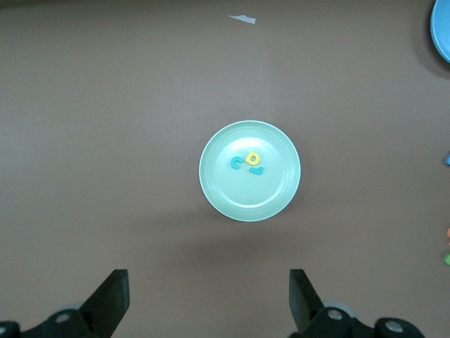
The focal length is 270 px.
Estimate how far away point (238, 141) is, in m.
0.547
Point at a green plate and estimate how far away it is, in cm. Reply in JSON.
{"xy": [250, 169], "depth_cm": 54.9}
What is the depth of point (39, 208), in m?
0.563
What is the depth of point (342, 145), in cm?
55.5
